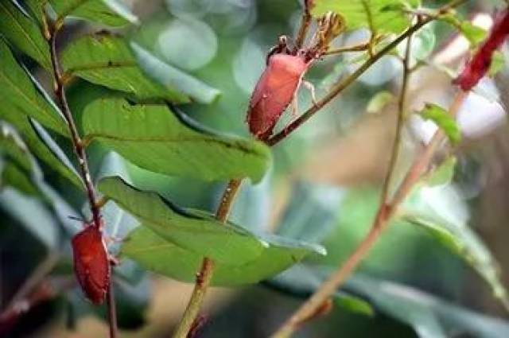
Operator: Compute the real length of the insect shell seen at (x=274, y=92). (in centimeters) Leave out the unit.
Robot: 2.4
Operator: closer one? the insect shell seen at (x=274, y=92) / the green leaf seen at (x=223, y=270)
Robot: insect shell
